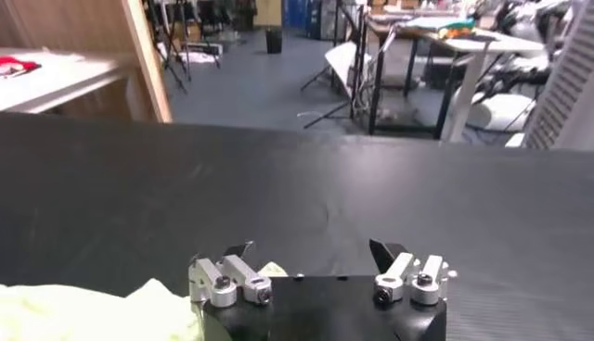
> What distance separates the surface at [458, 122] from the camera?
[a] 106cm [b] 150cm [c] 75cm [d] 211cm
[b]
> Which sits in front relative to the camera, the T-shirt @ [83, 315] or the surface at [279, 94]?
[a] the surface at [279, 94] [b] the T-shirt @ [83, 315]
[b]
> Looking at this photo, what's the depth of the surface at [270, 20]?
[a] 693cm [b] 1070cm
[a]
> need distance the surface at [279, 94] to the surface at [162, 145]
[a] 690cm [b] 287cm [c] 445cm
[b]
